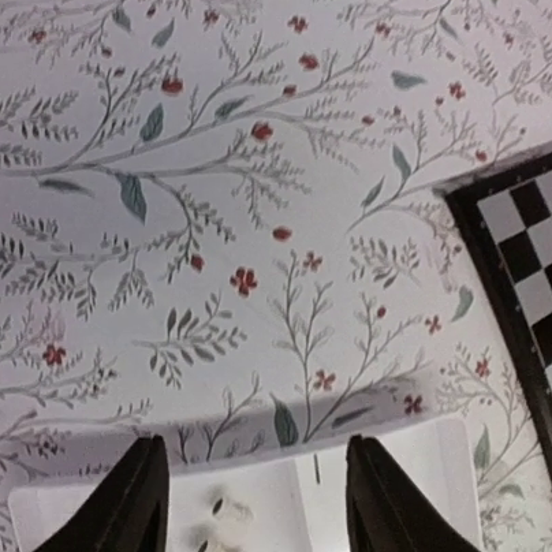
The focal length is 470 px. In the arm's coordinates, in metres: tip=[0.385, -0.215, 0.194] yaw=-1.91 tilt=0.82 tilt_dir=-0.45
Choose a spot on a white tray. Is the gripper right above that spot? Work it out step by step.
White tray: at (297, 511)
Spot straight below the gripper: (222, 417)
Gap right in the image ≈ 0.045 m
Gap up in the image ≈ -0.061 m
Image right, in the arm's axes = (cos(yaw), sin(yaw)) = (cos(-1.91), sin(-1.91)) = (-0.333, -0.943)
Image up, in the arm's axes = (-sin(yaw), cos(yaw)) = (0.943, -0.333)
Move = gap right · image right + gap up · image up = 0.045 · (-0.333, -0.943) + (-0.061) · (0.943, -0.333) = (-0.073, -0.022) m
Target = tip + move = (0.385, -0.215) + (-0.073, -0.022) = (0.312, -0.237) m
Distance to move = √((-0.073)² + (-0.022)²) = 0.076 m
Lined up (within 0.02 m)? 0.076 ≥ 0.02, so no
